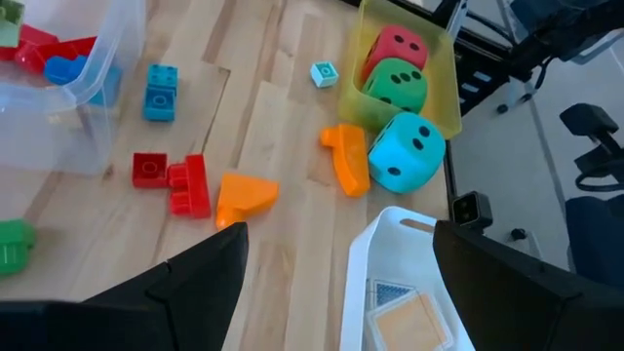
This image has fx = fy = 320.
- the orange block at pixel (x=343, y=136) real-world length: 10.0 centimeters.
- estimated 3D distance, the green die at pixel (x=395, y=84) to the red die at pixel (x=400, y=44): 9.0 centimeters.
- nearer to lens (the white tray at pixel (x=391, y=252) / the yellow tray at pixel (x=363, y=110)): The white tray.
